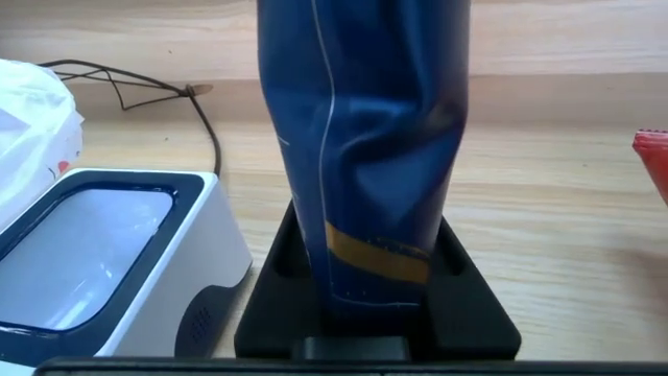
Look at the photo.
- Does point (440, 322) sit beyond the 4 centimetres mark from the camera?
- Yes
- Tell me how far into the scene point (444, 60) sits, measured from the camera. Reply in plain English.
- About 4.7 centimetres from the camera.
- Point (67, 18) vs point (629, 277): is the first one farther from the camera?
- Yes
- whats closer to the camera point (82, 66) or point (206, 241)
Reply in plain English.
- Point (206, 241) sits closer.
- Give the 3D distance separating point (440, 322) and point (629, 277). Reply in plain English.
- Roughly 16.8 centimetres.
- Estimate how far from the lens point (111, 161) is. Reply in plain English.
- The depth is 34.3 centimetres.
